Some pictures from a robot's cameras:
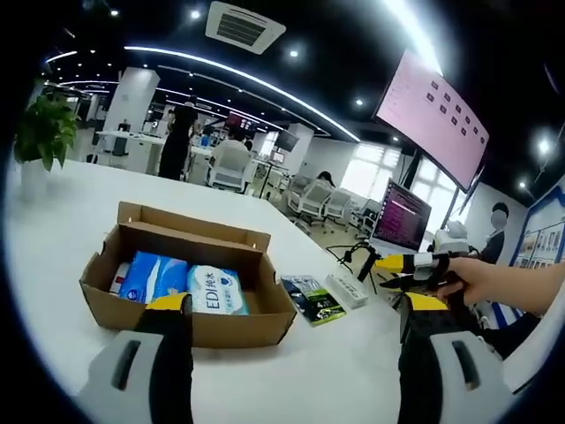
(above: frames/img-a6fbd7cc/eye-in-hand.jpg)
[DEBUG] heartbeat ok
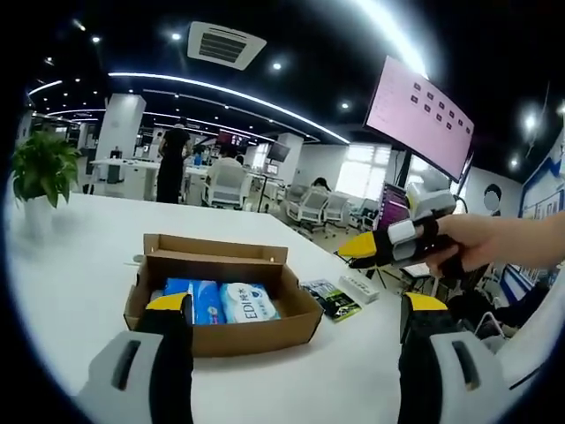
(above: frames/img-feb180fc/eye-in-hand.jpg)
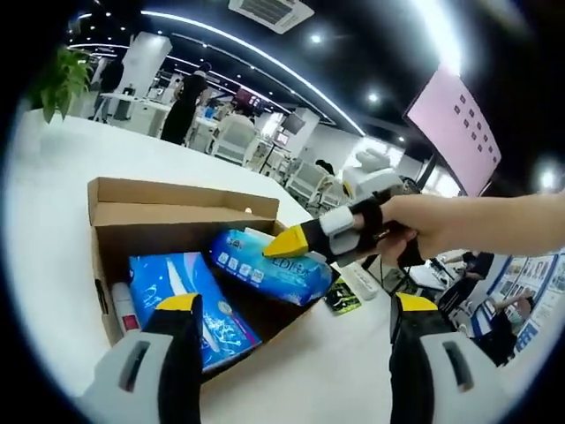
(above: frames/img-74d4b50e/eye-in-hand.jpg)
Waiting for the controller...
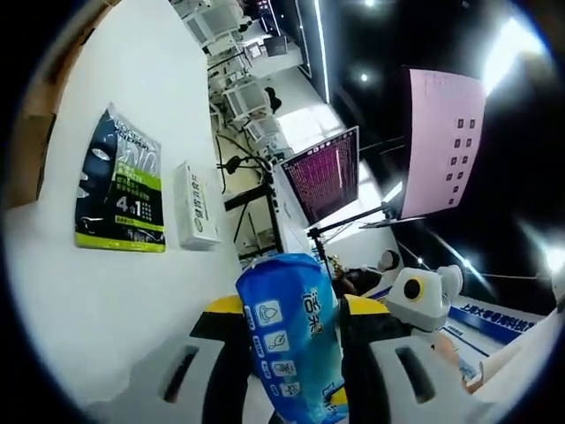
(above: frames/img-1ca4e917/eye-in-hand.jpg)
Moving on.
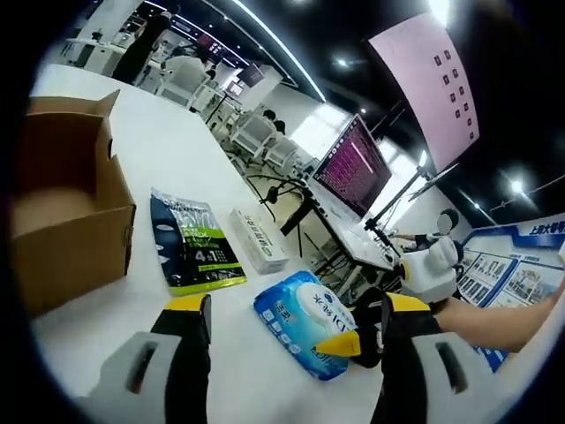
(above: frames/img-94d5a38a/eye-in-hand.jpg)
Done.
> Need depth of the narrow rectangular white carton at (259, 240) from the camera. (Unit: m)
0.293 m
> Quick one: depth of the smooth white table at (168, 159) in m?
0.312 m
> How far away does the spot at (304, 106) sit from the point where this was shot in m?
4.888 m
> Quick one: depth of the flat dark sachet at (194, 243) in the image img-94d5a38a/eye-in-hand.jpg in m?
0.217 m
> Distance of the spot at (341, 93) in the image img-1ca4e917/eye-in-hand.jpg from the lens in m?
3.735 m
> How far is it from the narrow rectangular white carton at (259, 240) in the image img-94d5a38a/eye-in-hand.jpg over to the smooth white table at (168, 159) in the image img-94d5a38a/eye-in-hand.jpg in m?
0.260 m
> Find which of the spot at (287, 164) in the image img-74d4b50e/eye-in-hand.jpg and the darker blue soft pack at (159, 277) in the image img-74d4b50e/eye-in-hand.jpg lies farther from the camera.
the spot at (287, 164) in the image img-74d4b50e/eye-in-hand.jpg
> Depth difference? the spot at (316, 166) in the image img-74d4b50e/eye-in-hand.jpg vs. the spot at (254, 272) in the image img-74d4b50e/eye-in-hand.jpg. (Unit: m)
2.703 m
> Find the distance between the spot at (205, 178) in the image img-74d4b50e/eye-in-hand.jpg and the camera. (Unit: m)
0.563 m
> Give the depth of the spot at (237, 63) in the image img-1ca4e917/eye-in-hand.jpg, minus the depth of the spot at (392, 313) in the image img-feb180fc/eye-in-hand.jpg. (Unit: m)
2.059 m
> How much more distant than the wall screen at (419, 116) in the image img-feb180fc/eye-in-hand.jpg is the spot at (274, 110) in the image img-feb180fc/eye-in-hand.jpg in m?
4.061 m
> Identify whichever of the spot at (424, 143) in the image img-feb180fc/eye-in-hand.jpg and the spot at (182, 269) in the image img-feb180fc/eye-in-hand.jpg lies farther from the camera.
the spot at (424, 143) in the image img-feb180fc/eye-in-hand.jpg
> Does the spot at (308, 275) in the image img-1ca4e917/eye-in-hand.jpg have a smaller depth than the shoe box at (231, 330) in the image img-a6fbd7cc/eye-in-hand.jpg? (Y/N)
Y
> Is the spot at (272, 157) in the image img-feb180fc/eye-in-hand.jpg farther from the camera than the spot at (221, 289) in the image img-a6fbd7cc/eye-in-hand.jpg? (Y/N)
Y
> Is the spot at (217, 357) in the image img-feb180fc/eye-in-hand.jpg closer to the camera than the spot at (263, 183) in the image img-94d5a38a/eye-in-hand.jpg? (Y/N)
Y
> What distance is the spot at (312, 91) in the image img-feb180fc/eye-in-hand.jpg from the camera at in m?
3.190 m
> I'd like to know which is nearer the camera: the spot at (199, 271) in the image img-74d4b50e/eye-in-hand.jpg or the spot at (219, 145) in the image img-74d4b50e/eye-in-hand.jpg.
the spot at (199, 271) in the image img-74d4b50e/eye-in-hand.jpg
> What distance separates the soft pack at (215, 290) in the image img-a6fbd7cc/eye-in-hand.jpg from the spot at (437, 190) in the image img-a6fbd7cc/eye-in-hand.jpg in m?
4.862 m
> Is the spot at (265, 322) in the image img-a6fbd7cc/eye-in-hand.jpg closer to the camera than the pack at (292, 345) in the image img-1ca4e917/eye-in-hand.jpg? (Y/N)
N
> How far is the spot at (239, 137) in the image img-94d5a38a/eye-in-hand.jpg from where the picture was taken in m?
2.544 m
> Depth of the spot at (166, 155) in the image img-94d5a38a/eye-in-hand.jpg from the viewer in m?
0.318 m
